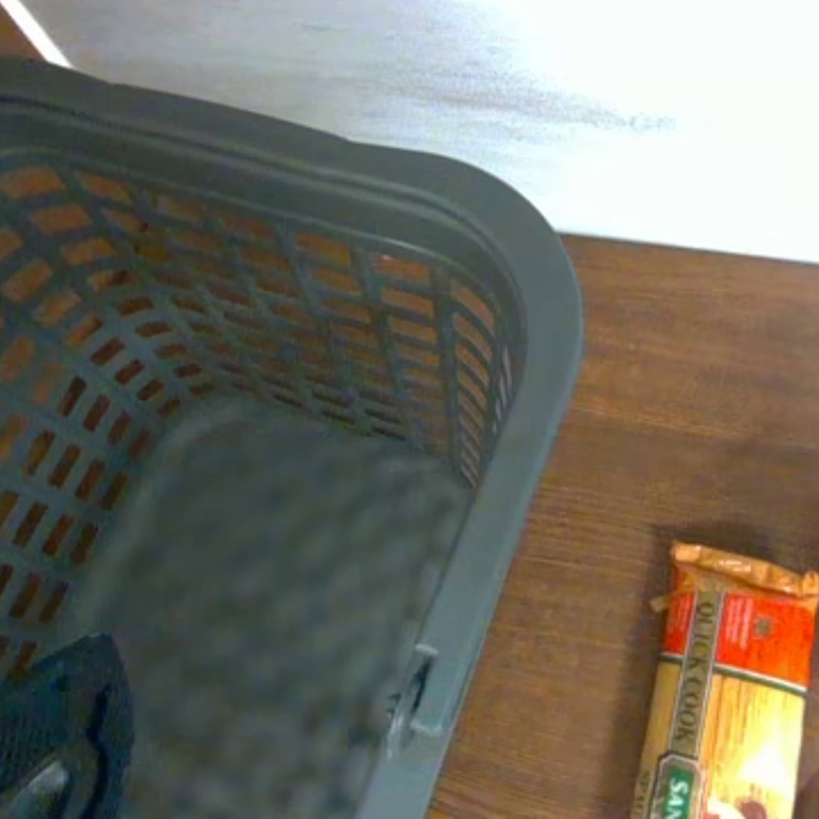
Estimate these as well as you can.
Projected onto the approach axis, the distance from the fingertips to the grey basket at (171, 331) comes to 34 centimeters.
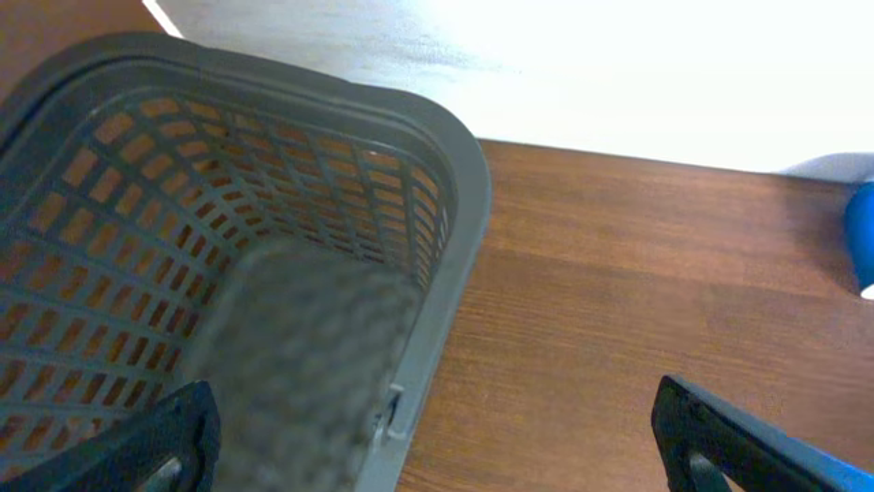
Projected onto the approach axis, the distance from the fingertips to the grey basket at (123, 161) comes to 23 centimeters.
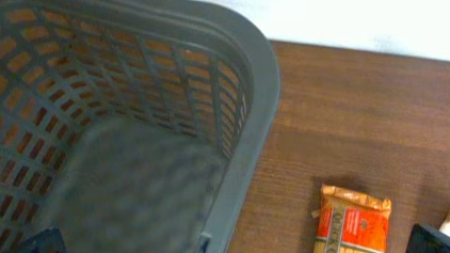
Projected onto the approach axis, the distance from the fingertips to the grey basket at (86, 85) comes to 35 centimeters.
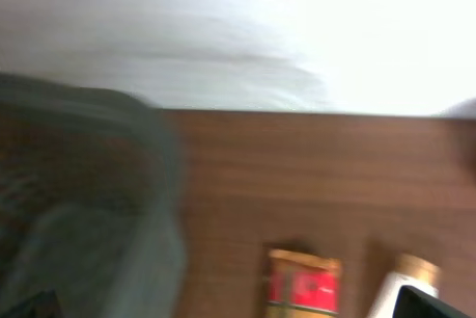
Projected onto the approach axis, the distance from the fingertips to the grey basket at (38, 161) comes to 28 centimeters.
